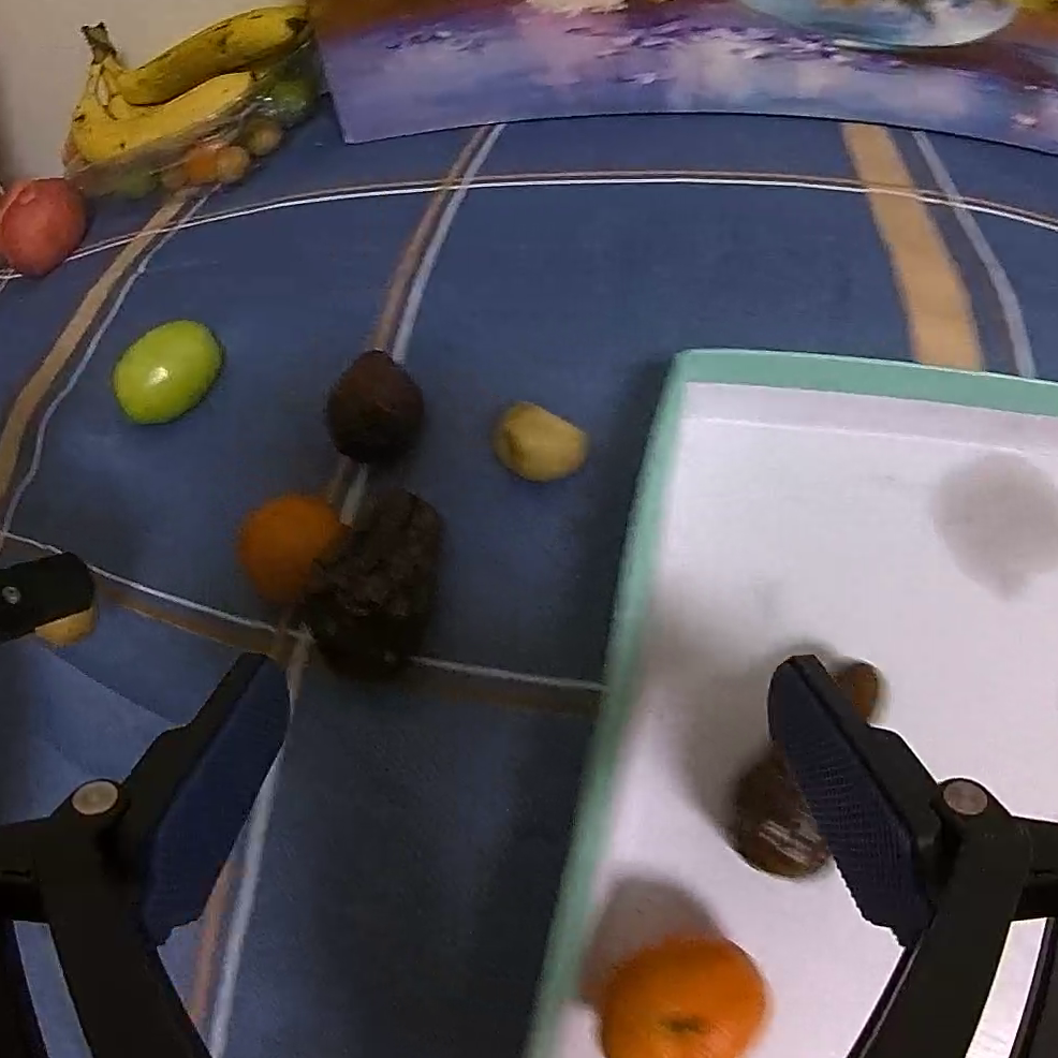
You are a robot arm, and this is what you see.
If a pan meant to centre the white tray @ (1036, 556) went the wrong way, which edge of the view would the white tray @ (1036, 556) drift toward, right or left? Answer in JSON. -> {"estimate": "right"}
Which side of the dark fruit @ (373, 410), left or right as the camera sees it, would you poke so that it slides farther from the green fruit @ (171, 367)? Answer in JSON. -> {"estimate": "left"}
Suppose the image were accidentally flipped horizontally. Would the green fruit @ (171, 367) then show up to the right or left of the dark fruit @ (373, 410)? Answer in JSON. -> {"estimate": "right"}
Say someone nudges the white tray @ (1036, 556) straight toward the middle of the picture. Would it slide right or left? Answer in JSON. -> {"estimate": "left"}
